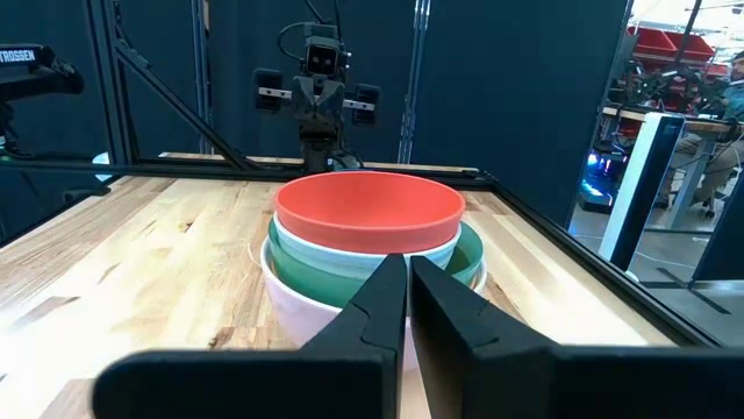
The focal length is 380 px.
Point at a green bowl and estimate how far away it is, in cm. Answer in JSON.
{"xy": [331, 289], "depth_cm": 23.8}
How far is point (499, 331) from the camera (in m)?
0.06
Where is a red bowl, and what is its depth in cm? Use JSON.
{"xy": [384, 213], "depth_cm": 35.5}
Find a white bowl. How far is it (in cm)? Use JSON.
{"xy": [306, 314], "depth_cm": 24.5}
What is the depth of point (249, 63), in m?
1.57
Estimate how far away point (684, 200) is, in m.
3.27
